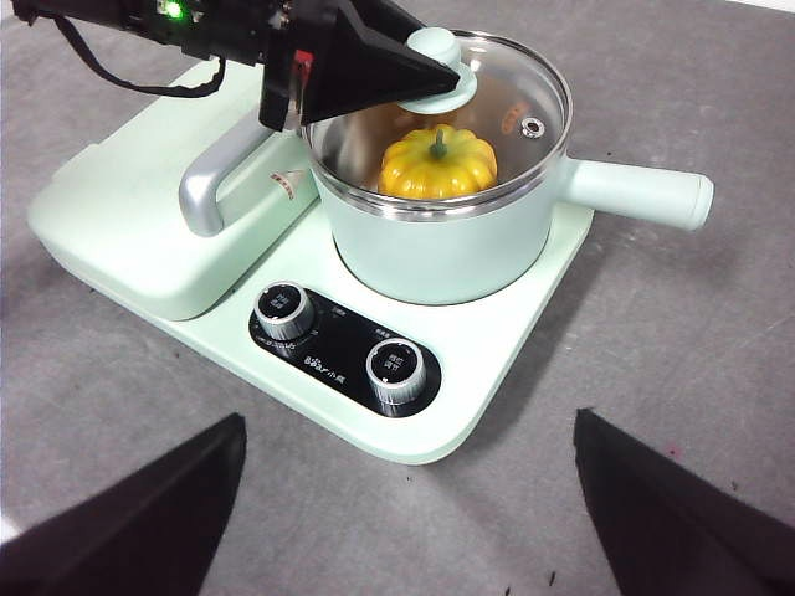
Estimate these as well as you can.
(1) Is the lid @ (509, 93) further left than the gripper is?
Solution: no
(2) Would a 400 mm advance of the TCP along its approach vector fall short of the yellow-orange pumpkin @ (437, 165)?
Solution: no
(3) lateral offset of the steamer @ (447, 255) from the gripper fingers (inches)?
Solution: 0.9 in right or so.
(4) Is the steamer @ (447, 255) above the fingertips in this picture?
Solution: Yes.
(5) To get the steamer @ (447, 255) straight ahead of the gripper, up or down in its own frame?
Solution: Go down.
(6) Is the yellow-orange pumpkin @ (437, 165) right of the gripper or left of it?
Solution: Right.
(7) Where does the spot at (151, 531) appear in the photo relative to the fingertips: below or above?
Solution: In the photo, the spot at (151, 531) is below the fingertips.
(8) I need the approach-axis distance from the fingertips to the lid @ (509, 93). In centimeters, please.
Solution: 26.2 cm along the approach axis.
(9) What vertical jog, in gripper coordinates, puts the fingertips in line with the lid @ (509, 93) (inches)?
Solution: Move the gripper 2.5 in up.
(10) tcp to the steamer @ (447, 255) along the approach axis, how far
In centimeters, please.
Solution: Still 20.0 cm.
